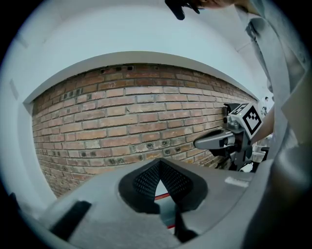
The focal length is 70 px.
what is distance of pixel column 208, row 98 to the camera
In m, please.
0.552 m
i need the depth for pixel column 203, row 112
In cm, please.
53.1 cm
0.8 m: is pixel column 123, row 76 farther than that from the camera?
nope
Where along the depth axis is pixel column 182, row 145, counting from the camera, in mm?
486 mm
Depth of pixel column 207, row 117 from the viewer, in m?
0.542 m
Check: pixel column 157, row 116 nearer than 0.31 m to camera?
nope
